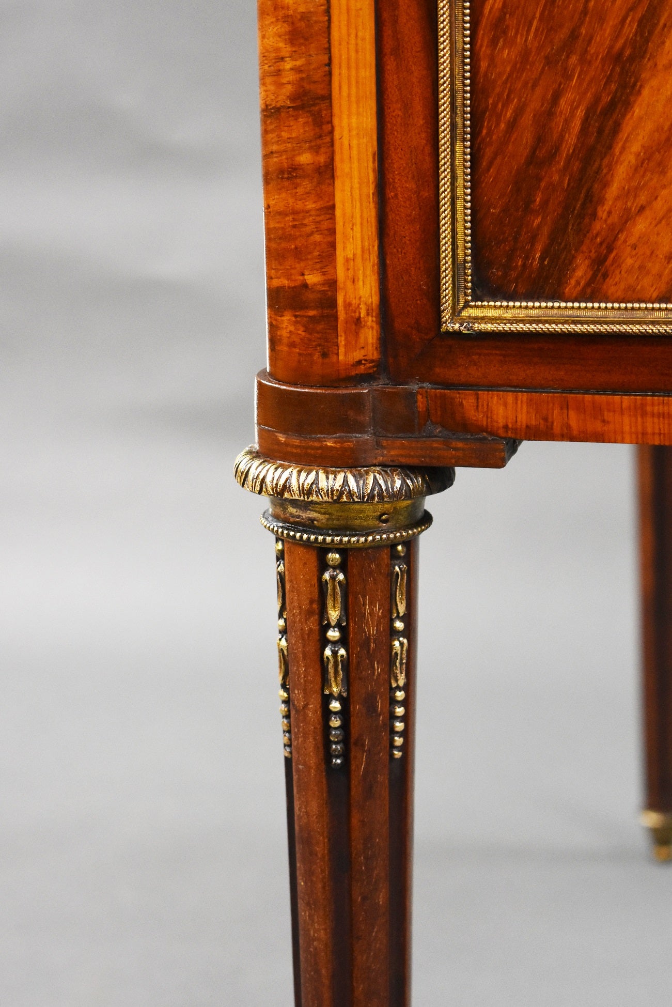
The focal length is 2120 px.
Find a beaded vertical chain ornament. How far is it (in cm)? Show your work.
Location: (282, 646)
Endpoints: (278, 539), (287, 756)
Span in the image = √((287 − 278)² + (756 − 539)²) = 217 px
Real span ≈ 6.8 cm
Depth = focal length × real span / span in the image = 2120 × 6.8 / 217 = 66.4 cm
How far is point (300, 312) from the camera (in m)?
0.62
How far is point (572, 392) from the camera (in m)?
0.61
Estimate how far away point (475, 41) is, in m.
0.59
